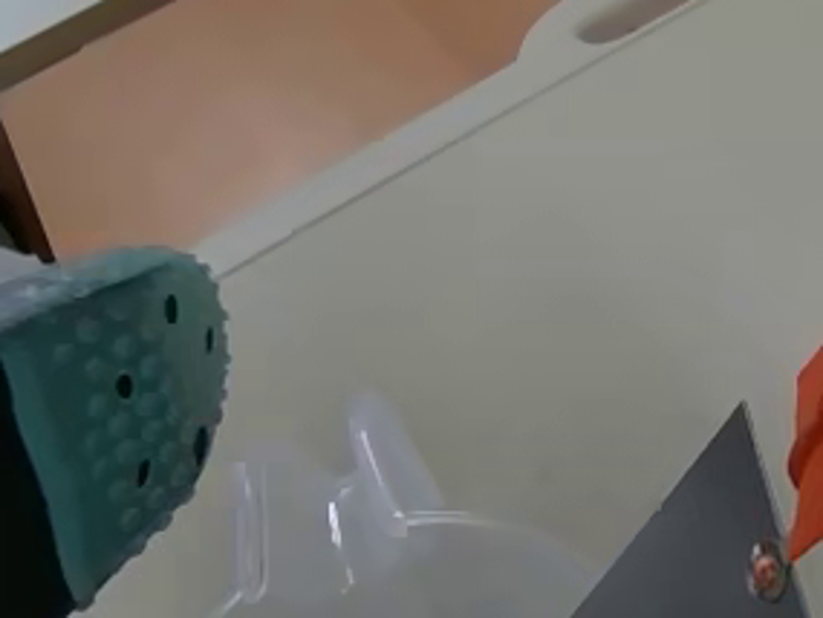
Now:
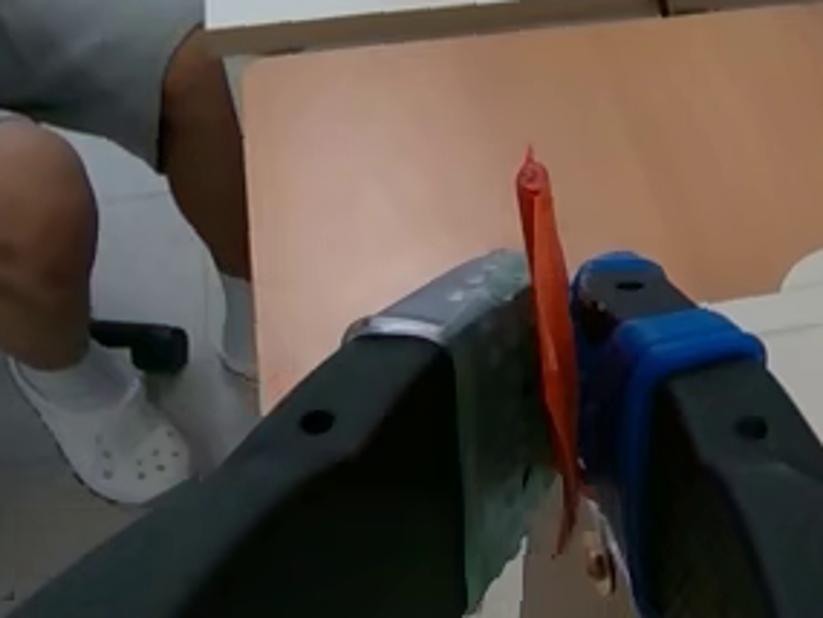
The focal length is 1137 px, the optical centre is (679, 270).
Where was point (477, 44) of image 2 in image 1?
out of view
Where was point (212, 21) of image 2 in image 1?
out of view
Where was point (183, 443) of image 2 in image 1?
hidden
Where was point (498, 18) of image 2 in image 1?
out of view
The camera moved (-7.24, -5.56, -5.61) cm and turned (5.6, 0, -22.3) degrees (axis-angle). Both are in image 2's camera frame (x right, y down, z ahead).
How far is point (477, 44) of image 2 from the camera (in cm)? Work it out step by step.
Same point in image 1: out of view, so can't triangulate
Depth ≈ 84.3 cm
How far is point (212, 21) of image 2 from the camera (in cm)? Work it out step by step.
Same point in image 1: out of view, so can't triangulate
Depth ≈ 81.7 cm
